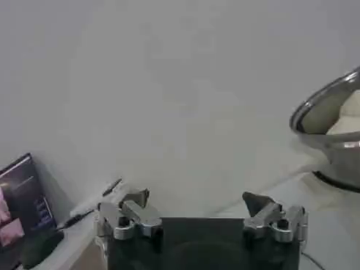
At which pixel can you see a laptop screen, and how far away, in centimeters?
(2, 212), 78.9 centimeters

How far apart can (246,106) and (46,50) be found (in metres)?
0.59

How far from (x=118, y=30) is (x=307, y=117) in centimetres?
52.6

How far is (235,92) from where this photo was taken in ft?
2.10

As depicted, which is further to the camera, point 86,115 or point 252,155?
point 86,115

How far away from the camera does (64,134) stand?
2.465ft

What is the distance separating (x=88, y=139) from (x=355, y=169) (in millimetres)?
679

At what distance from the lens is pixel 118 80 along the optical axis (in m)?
0.69

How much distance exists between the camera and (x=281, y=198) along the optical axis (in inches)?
23.72

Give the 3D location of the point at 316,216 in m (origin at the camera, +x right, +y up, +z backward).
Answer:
(0.276, -0.164, -0.480)

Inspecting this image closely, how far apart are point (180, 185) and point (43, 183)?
17.70 inches

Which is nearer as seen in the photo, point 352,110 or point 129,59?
point 352,110

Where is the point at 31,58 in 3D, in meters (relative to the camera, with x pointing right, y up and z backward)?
(-0.439, 0.226, -0.718)

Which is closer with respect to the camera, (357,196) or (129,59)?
(357,196)

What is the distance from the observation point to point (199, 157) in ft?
2.30

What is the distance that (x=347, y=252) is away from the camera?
0.38 m

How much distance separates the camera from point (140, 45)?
658 mm

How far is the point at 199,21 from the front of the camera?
616mm
